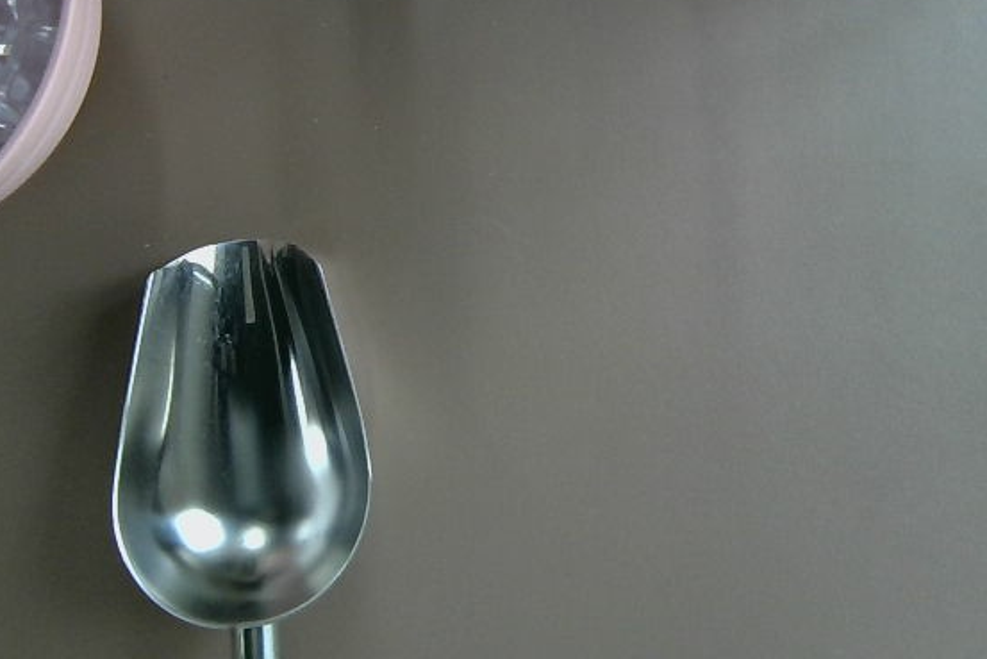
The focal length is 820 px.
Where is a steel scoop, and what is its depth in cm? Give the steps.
Position in the image: (243, 475)
Endpoints: (122, 432), (368, 465)
Apparent size = √((368 - 122)² + (465 - 432)²) = 248 px
Physical size ≈ 9.5 cm
Distance from the camera = focal length · physical size / apparent size = 820 · 9.5 / 248 = 31.4 cm
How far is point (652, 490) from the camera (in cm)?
35.8
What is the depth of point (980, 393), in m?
0.366
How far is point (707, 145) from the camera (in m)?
0.363
